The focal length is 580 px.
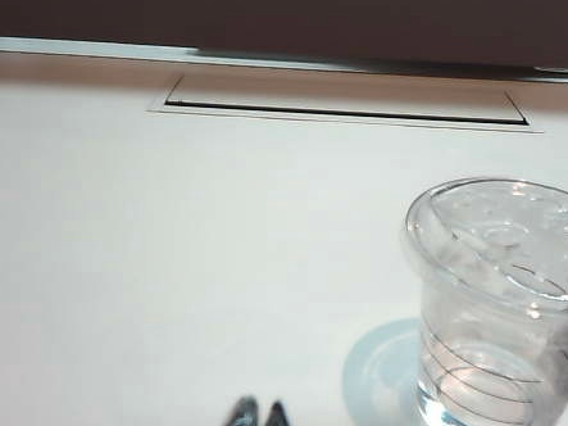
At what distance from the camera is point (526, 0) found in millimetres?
666

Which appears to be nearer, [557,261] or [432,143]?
[557,261]

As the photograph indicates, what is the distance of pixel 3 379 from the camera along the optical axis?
31.6 cm

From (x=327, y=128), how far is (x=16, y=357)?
36.6 cm

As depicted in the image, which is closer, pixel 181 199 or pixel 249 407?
pixel 249 407

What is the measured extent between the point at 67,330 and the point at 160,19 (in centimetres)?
50.1

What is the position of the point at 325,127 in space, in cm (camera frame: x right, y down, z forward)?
(4.3, -8.9, 59.9)

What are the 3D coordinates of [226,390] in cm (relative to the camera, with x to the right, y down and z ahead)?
(-2.9, 9.1, 30.6)

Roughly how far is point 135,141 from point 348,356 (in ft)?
1.092

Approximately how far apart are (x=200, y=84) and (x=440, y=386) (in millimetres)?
534

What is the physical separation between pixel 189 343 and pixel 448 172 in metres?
0.291

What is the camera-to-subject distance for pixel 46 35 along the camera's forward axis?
0.771 m

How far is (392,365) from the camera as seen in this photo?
320 millimetres

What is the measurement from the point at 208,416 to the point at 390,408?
0.090m

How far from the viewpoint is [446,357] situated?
0.242 m

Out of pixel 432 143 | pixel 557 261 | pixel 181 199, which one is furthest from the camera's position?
pixel 432 143

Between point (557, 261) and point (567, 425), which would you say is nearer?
point (557, 261)

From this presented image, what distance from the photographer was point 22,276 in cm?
38.9

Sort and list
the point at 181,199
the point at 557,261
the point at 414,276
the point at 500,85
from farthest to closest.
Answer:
1. the point at 500,85
2. the point at 181,199
3. the point at 414,276
4. the point at 557,261

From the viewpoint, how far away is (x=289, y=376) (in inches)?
12.34

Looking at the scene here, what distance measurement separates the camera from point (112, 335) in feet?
1.122

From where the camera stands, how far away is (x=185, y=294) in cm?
37.2

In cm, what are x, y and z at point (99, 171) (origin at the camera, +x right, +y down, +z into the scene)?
(-15.9, -3.6, 51.2)
